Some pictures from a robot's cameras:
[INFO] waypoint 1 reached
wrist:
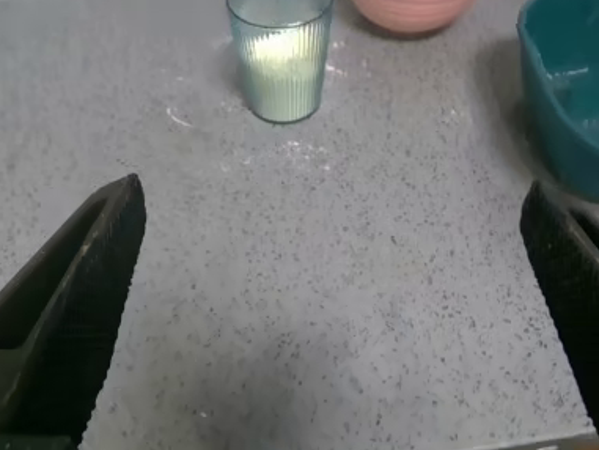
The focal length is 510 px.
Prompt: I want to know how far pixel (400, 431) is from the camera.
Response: 322mm

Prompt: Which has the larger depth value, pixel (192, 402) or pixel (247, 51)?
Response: Pixel (247, 51)

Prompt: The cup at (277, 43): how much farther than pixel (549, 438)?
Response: 68mm

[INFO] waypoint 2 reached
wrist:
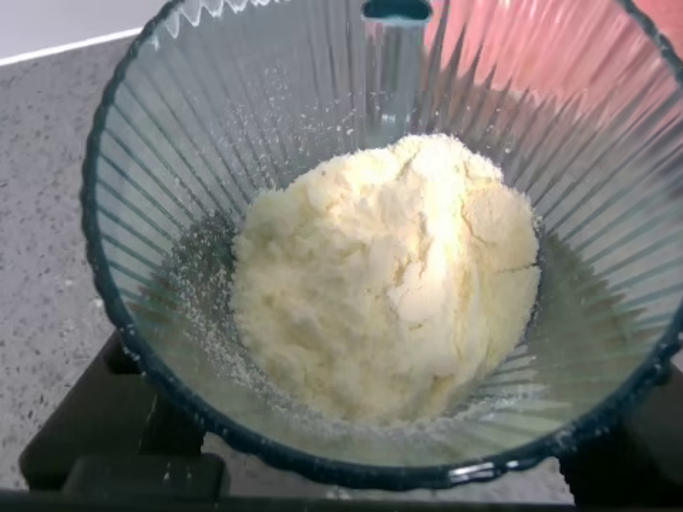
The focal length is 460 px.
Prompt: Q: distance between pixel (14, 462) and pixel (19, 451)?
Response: 5mm

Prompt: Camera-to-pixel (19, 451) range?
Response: 197mm

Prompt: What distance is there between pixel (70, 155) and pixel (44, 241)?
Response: 55mm

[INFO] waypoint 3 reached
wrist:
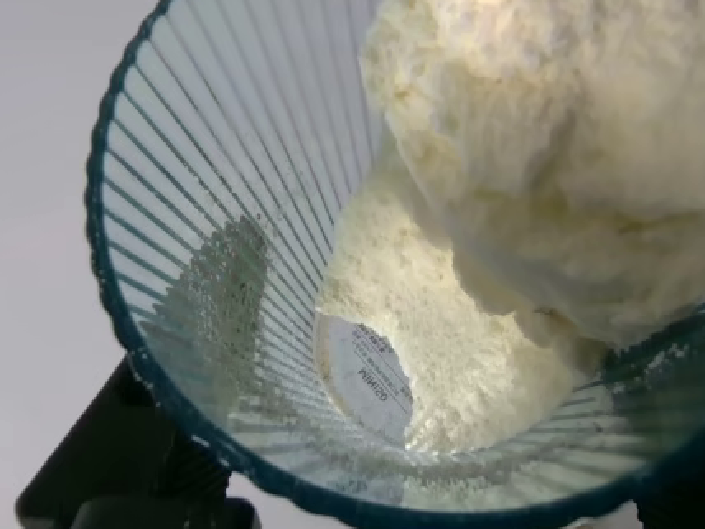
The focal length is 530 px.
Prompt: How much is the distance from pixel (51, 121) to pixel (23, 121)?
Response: 19mm

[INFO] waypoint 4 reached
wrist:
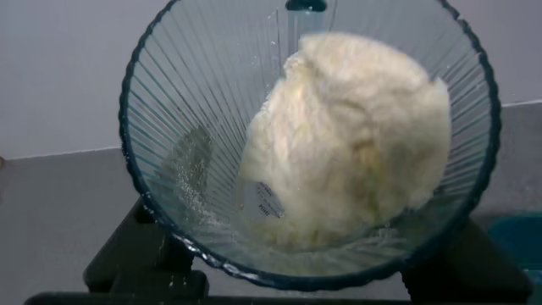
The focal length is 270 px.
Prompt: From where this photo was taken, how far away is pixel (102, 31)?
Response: 515mm

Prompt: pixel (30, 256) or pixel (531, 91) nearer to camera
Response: Pixel (531, 91)

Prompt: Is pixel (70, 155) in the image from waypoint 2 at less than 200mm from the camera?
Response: Nope

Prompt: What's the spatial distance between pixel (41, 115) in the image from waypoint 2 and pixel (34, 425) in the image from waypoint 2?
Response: 187mm

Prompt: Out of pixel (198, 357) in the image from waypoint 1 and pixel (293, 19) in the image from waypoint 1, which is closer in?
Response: Pixel (198, 357) in the image from waypoint 1

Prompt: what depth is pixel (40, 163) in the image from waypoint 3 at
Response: 388mm

